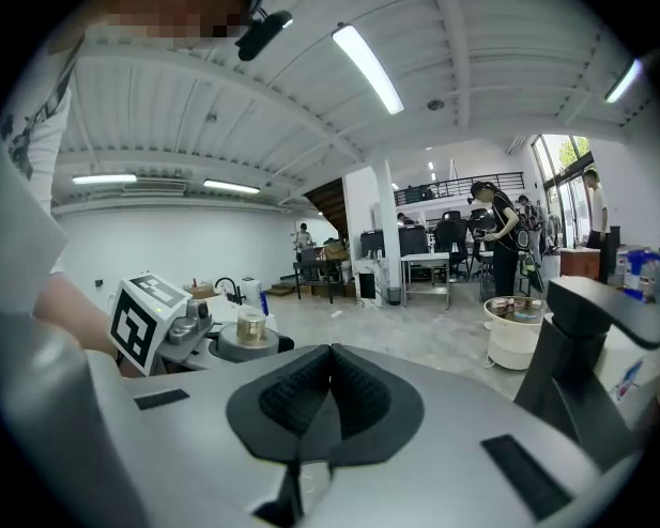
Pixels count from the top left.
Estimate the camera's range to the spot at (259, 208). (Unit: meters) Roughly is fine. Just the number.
4.67
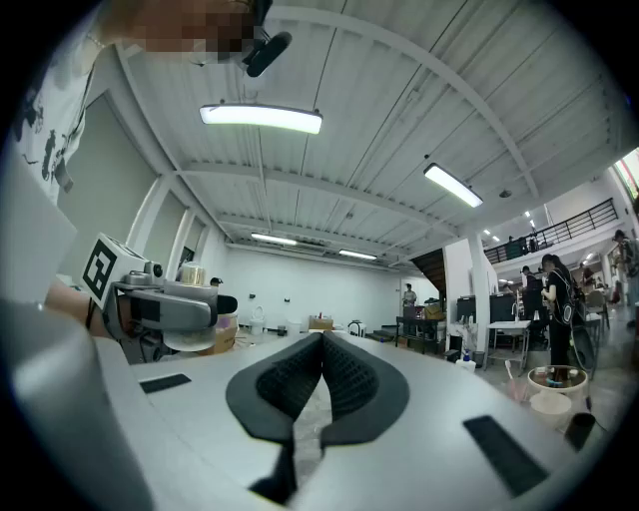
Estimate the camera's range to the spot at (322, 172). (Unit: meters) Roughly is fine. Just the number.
2.22
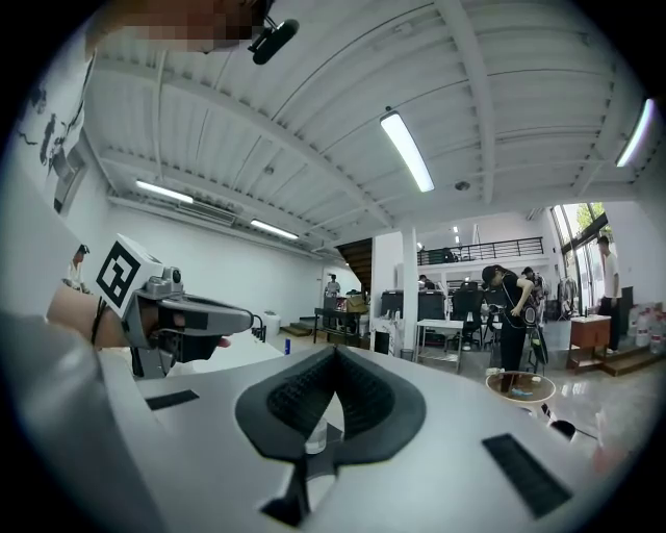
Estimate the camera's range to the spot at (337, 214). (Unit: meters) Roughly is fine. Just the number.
3.61
